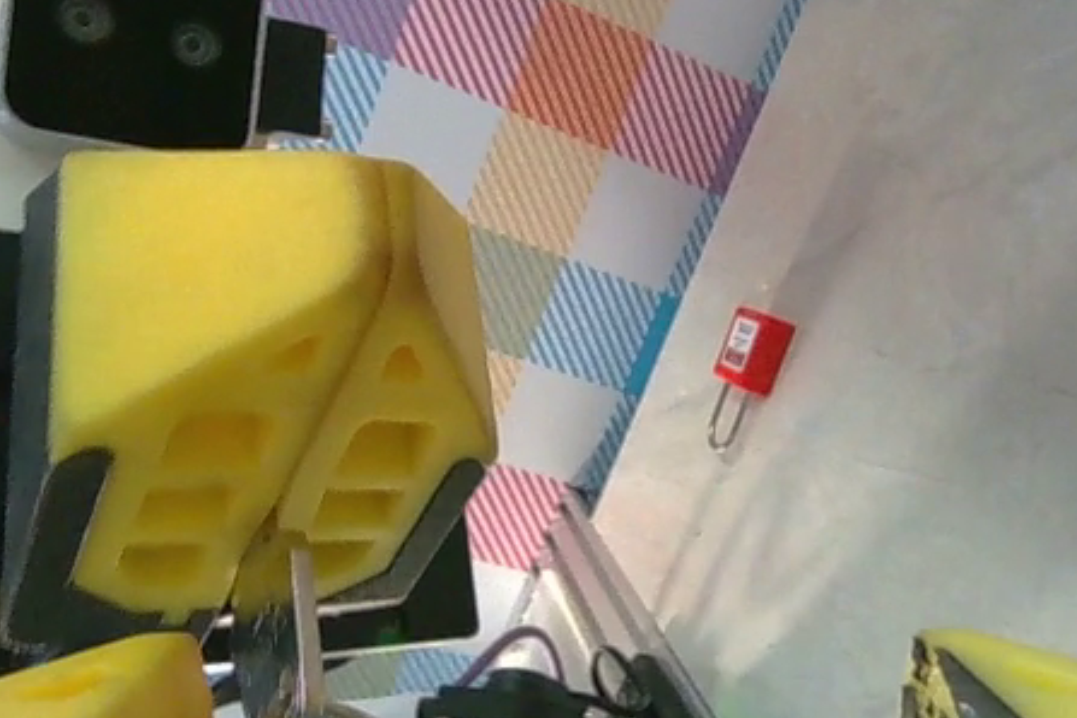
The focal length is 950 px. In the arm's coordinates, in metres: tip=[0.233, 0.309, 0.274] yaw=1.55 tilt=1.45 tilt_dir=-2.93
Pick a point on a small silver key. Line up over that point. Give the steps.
Small silver key: pixel (278, 671)
Where the gripper would land: right of the image
Error right in the image: about -0.030 m
Error up in the image: about 0.010 m
Image right, in the arm's axes = (cos(yaw), sin(yaw)) = (cos(1.55), sin(1.55)) = (0.021, 1.000)
Image up, in the arm's axes = (-sin(yaw), cos(yaw)) = (-1.000, 0.021)
Move = error right * image right + error up * image up = -0.030 * (0.021, 1.000) + 0.010 * (-1.000, 0.021) = (-0.011, -0.030) m
Target = tip + move = (0.233, 0.309) + (-0.011, -0.030) = (0.222, 0.279) m
Length of the move = sqrt((-0.011)^2 + (-0.030)^2) = 0.032 m
Lined up before the move (within 0.02 m)? 0.032 >= 0.02, so no
